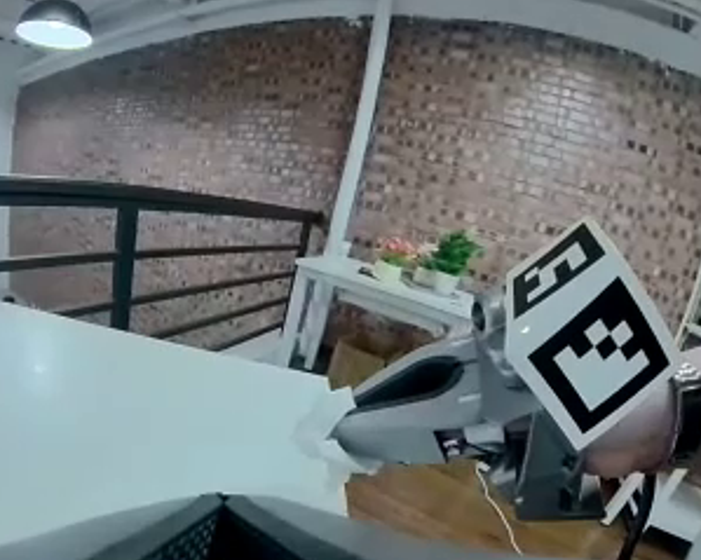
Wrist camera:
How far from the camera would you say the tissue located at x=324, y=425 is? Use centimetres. Approx. 21.8 cm.
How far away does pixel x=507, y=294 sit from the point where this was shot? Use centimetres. Approx. 20.7 cm.
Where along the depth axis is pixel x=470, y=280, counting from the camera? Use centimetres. Approx. 229.0 cm.
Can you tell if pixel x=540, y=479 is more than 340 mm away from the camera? No.
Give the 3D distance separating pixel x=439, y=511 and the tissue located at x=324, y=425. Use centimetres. Approx. 160.8 cm.
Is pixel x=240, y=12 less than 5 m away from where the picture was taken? Yes.
